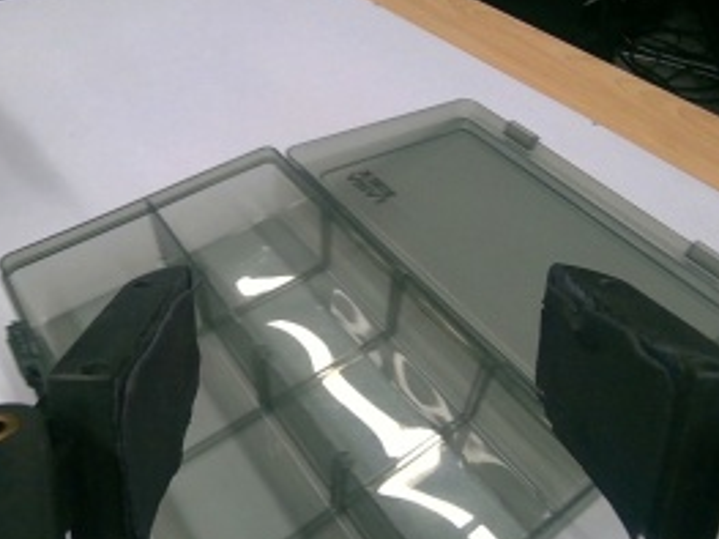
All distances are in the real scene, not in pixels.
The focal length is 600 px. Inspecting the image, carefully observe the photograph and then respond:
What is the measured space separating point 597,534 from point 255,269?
17.5 centimetres

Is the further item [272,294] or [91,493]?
[272,294]

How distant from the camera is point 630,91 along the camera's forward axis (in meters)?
0.43

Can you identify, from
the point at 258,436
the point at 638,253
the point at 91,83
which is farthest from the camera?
the point at 91,83

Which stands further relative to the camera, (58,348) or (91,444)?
(58,348)

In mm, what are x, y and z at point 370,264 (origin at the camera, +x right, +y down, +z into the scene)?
(4, -2, 273)

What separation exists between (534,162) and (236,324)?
0.19 meters

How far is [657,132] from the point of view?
15.56 inches

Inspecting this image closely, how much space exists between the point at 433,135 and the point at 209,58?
0.17m

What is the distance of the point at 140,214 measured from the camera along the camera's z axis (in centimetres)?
25.4

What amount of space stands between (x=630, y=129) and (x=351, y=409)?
0.28m

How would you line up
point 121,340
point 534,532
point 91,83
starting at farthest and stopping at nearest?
point 91,83, point 534,532, point 121,340

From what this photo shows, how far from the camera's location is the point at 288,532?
0.669ft

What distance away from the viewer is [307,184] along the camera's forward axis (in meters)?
0.27

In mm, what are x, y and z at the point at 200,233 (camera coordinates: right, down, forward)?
(-77, -17, 283)

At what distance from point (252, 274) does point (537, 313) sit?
0.13 meters

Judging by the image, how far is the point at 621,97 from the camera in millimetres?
421

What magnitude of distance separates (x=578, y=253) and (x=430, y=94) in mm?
149

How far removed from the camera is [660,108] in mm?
413

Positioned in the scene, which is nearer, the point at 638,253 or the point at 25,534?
the point at 25,534

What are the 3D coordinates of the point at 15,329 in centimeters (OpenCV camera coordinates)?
(-13.1, 2.3, 21.6)

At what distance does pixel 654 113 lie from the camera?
40.9 cm

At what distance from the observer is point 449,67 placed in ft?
1.34
